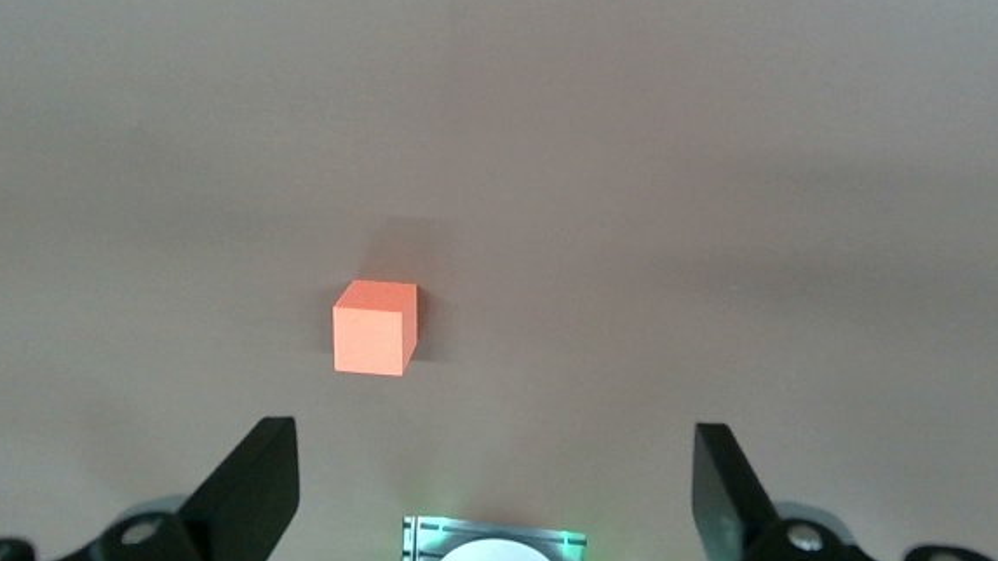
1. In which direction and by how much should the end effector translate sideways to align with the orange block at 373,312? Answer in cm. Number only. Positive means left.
13.3
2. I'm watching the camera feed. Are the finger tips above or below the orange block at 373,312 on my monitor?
below
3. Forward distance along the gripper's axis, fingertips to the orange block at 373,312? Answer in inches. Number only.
16.0
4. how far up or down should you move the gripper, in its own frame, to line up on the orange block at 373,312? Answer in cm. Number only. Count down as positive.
9.4
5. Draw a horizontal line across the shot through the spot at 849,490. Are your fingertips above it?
yes
